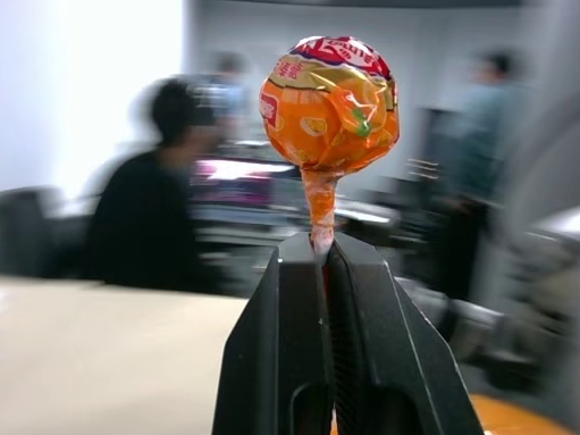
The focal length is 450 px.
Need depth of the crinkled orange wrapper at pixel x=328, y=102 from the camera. The depth is 9.1 cm.
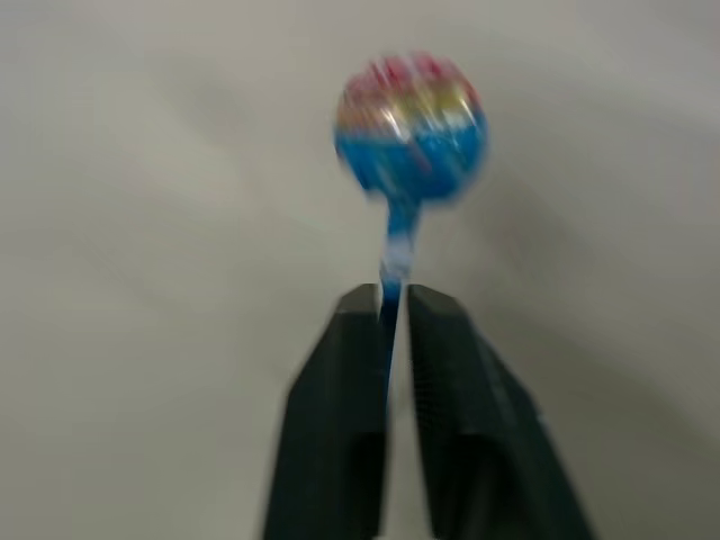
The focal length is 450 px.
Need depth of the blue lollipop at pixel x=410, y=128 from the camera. The depth is 8.8 cm.
